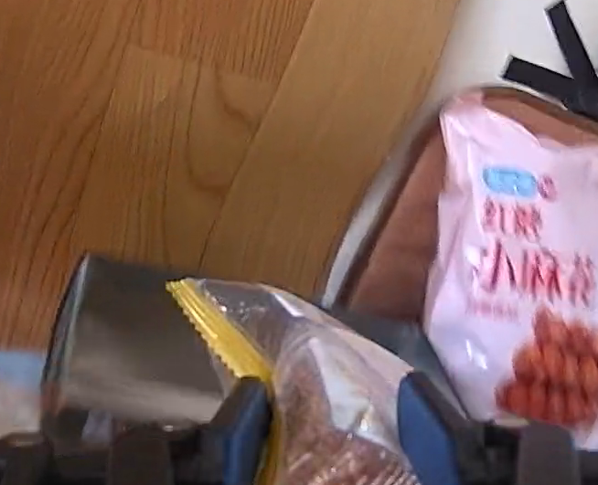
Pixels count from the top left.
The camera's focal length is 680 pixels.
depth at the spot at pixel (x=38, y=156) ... 14 inches.
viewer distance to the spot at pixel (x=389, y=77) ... 16 inches.
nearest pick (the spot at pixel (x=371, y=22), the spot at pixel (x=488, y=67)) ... The spot at pixel (x=371, y=22).
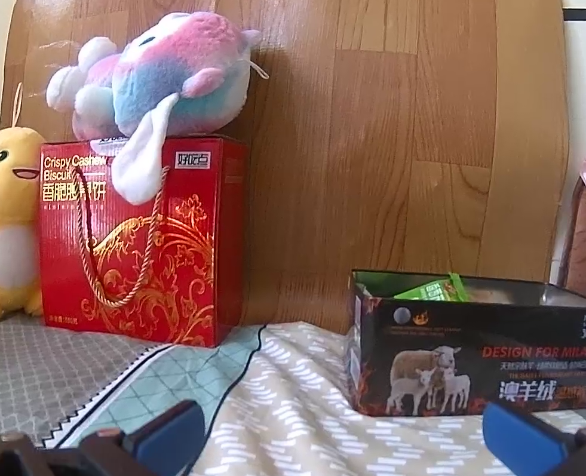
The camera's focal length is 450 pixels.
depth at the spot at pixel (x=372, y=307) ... 11 inches.
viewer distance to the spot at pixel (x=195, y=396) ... 12 inches.
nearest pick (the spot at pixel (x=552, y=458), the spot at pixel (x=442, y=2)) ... The spot at pixel (x=552, y=458).
